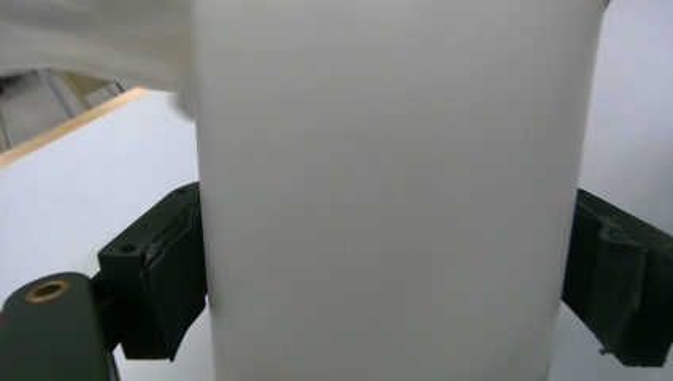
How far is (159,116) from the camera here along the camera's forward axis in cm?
33.4

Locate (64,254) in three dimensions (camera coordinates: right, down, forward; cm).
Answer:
(-17.8, 4.2, 22.3)

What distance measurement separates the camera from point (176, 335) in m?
0.074

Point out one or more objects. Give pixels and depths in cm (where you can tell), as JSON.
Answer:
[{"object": "white container", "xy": [392, 191], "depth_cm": 5.6}, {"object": "white cloth", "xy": [96, 40]}]

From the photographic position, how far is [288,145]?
0.183ft

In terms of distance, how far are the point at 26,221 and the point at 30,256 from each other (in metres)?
0.045

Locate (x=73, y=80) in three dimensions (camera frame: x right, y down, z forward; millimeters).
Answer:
(-1027, -432, 1336)

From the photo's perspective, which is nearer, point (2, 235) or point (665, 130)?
point (665, 130)

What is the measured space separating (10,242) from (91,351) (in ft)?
0.898

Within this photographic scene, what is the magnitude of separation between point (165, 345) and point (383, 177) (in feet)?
0.188

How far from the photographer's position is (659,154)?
0.190m

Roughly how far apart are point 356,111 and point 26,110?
10.306ft

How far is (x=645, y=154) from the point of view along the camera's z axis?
0.192 metres

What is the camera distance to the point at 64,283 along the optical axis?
0.064 m

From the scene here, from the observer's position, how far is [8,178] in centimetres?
30.7

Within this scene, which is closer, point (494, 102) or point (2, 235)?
point (494, 102)

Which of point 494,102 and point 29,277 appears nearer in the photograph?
point 494,102

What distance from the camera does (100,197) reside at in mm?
260
